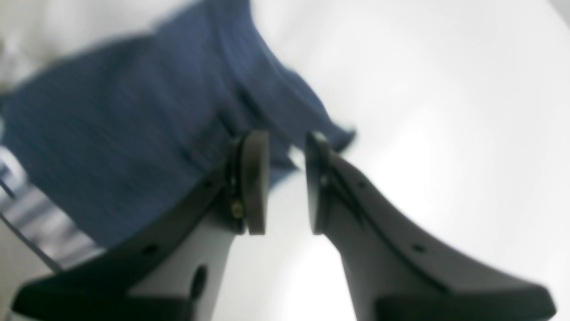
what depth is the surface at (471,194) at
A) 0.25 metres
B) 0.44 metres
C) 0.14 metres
A
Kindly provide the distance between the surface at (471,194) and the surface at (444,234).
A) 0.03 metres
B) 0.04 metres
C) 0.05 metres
C
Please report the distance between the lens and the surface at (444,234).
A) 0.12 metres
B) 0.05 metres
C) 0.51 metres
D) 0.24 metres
D
